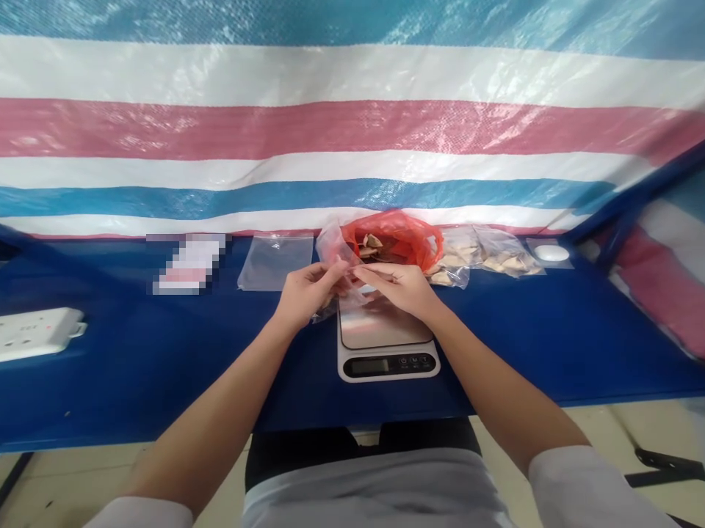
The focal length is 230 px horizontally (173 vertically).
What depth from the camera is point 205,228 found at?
47.4cm

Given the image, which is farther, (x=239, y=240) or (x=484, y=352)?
(x=239, y=240)

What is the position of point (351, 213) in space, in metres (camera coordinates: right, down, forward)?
(-0.001, -0.133, 0.460)

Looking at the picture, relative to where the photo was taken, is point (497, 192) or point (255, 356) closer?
point (255, 356)

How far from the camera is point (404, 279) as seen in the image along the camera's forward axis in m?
0.281

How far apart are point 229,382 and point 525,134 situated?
0.533 metres

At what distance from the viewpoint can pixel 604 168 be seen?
0.372 meters

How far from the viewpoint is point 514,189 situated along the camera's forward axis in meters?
0.416

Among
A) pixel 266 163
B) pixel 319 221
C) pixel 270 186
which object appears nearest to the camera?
pixel 266 163

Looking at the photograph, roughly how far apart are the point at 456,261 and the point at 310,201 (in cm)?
30.3

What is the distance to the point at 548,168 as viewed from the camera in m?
0.371

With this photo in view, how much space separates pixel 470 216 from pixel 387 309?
322 mm

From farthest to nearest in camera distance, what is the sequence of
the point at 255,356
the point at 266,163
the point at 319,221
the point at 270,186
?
1. the point at 319,221
2. the point at 270,186
3. the point at 266,163
4. the point at 255,356

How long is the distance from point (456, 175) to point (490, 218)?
7.85 inches

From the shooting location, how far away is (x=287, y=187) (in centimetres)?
39.6

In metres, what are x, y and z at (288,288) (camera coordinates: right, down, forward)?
(-0.079, 0.041, 0.300)

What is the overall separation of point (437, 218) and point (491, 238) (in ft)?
0.385

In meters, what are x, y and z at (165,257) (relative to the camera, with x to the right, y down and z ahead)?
(-0.348, -0.017, 0.460)

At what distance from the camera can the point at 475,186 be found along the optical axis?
399 millimetres

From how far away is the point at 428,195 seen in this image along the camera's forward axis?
0.406 m

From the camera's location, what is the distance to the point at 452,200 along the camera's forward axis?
0.425m

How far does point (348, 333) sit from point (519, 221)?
0.483 metres

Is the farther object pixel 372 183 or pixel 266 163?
pixel 372 183
